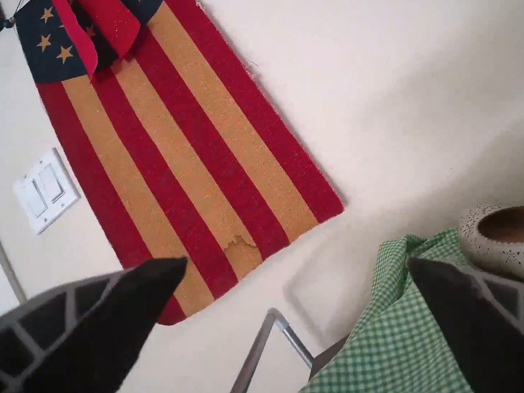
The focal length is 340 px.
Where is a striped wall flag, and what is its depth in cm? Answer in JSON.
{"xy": [187, 166], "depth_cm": 54.5}
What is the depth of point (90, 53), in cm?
55.5
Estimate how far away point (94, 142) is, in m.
0.567
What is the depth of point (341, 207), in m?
0.496
